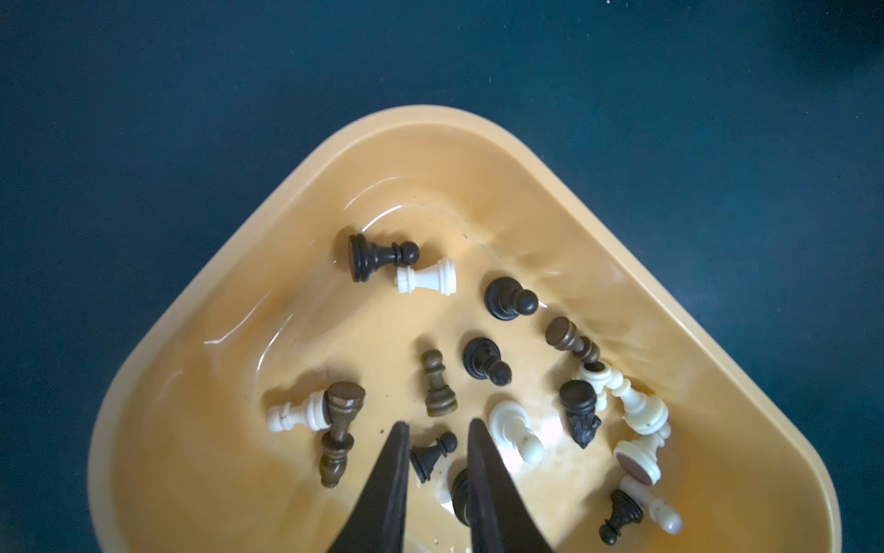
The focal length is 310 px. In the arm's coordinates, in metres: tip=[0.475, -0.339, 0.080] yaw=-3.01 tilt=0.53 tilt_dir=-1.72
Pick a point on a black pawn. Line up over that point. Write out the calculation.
Black pawn: at (433, 455)
Going straight down, the gripper lands at: (419, 384)
Offset right in the picture ≈ 0.006 m
Offset up in the picture ≈ -0.031 m
Picture right, in the arm's axes = (cos(yaw), sin(yaw)) = (cos(-3.01), sin(-3.01)) = (-0.991, -0.131)
Picture up, in the arm's axes = (-sin(yaw), cos(yaw)) = (0.131, -0.991)
Move = offset right × picture right + offset up × picture up = 0.006 × (-0.991, -0.131) + (-0.031) × (0.131, -0.991) = (-0.010, 0.030) m
Goal = tip + move = (0.475, -0.339) + (-0.010, 0.030) = (0.465, -0.309) m
Length of the move = √((-0.010)² + 0.030²) = 0.032 m
Lined up before moving (within 0.02 m)? 0.032 ≥ 0.02, so no
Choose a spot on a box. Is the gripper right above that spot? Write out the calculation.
Box: at (430, 114)
Going straight down, the gripper lands at: (419, 384)
Offset right in the picture ≈ -0.003 m
Offset up in the picture ≈ 0.095 m
Picture right, in the arm's axes = (cos(yaw), sin(yaw)) = (cos(-3.01), sin(-3.01)) = (-0.991, -0.131)
Picture up, in the arm's axes = (-sin(yaw), cos(yaw)) = (0.131, -0.991)
Move = offset right × picture right + offset up × picture up = -0.003 × (-0.991, -0.131) + 0.095 × (0.131, -0.991) = (0.015, -0.094) m
Goal = tip + move = (0.475, -0.339) + (0.015, -0.094) = (0.490, -0.433) m
Length of the move = √(0.015² + (-0.094)²) = 0.095 m
Lined up (within 0.02 m)? 0.095 ≥ 0.02, so no
